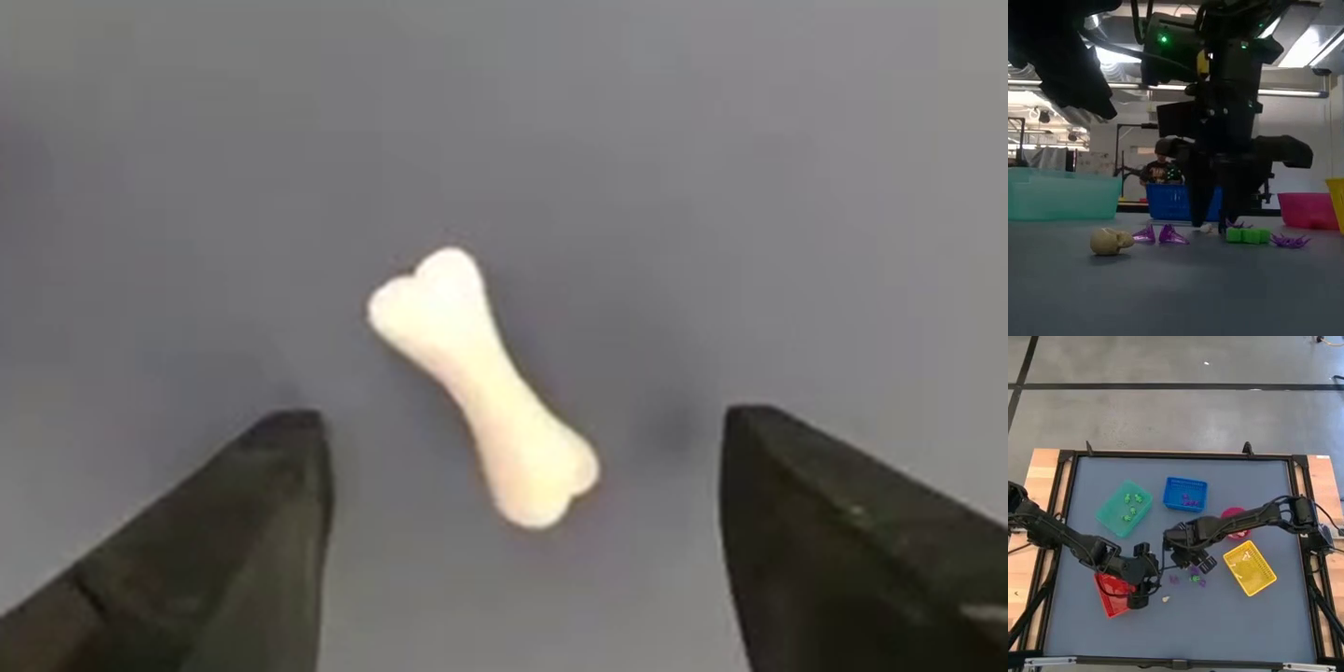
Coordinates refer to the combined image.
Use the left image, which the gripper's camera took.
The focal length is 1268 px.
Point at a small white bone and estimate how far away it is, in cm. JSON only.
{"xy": [484, 384], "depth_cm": 10.4}
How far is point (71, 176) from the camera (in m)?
0.099
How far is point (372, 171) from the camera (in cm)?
10.1
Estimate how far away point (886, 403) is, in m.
0.112
